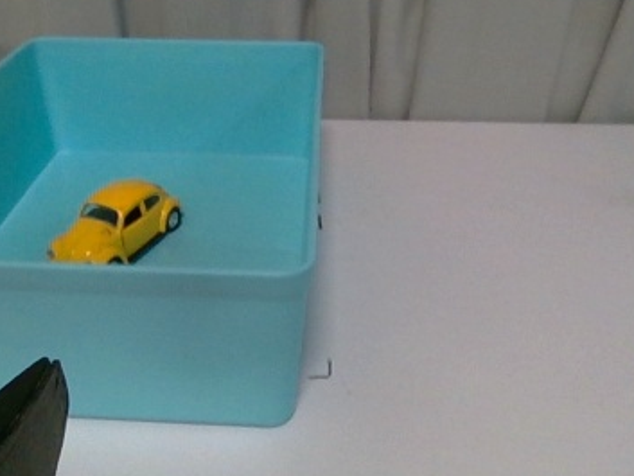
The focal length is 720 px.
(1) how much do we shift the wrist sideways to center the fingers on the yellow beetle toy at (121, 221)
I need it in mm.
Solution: Left: 111 millimeters.
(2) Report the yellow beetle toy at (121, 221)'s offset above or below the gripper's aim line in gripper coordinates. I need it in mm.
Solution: Down: 168 millimeters.
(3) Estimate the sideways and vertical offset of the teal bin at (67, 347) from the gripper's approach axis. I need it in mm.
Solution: Left: 108 millimeters, down: 152 millimeters.
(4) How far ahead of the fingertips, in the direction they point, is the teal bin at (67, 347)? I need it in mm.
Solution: ~181 millimeters.
